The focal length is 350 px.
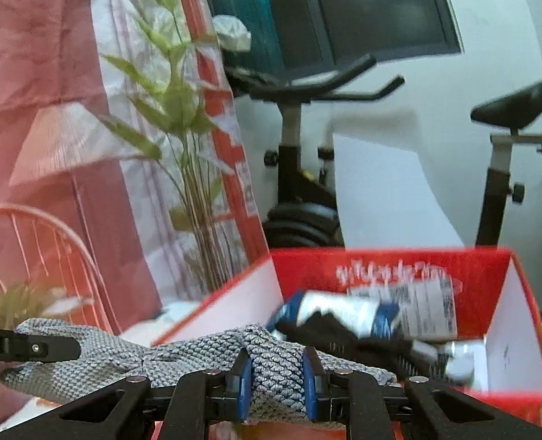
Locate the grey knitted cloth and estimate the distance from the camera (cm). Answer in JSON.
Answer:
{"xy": [117, 359], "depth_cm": 17.6}

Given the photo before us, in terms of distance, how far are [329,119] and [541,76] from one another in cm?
77.3

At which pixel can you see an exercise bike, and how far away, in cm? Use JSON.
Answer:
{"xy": [294, 145], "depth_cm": 98.8}

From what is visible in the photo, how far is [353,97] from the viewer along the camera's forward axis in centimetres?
107.0

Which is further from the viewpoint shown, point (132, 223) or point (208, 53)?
point (208, 53)

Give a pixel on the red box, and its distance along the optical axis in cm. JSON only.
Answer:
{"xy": [525, 321], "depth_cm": 20.9}

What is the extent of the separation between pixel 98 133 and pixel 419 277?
0.574 m

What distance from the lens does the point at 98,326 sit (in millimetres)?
544

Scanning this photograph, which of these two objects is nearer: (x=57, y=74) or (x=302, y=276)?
(x=302, y=276)

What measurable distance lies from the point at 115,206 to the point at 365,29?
3.680ft

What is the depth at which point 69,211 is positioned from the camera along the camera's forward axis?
51.7 centimetres

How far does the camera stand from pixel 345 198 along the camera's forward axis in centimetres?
91.8

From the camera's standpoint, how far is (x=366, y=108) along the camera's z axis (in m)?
1.120

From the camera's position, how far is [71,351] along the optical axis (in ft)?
0.622

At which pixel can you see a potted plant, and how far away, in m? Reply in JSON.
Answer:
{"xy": [181, 136], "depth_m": 0.750}

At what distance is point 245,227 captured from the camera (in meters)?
0.915

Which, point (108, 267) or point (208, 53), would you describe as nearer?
point (108, 267)

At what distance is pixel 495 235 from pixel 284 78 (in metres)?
1.000

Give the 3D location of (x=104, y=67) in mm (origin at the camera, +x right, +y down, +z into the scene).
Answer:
(-323, -311, 576)

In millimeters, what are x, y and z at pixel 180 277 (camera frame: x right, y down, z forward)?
(-198, 121, 725)

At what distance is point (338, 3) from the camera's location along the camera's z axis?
1182mm
